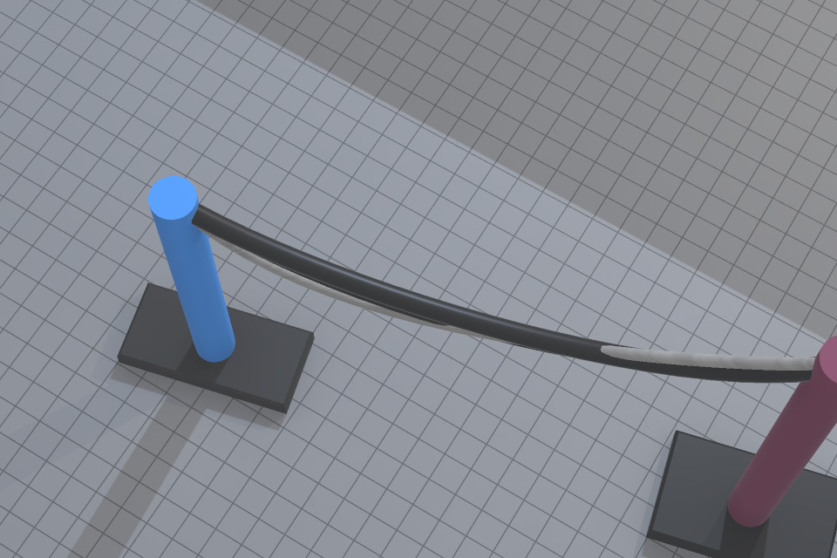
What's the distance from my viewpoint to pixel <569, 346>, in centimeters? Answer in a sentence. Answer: The z-distance from the camera to pixel <569, 346> is 91.6 centimetres.
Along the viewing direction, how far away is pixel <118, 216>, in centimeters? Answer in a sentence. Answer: Relative to the camera, pixel <118, 216> sits at a depth of 116.2 centimetres.
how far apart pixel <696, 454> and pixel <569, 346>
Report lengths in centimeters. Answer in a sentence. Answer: Going straight from pixel <696, 454> to pixel <569, 346> covers 20.4 centimetres.
